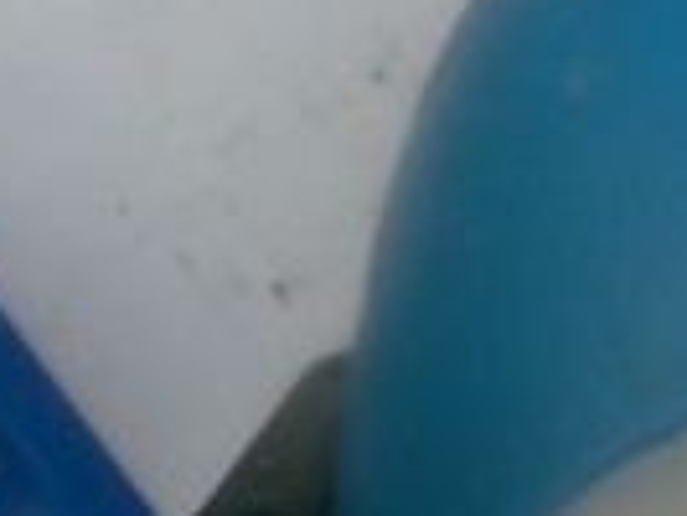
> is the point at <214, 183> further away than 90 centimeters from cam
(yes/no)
No.
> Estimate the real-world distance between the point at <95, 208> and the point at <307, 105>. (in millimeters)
approx 78 millimeters
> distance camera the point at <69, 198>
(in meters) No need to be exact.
Approximately 0.40 meters.
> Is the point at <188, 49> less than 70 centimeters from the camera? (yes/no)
Yes.
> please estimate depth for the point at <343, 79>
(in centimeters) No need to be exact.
37 centimeters or so.
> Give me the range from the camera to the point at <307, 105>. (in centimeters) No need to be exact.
Roughly 37 centimeters from the viewpoint.
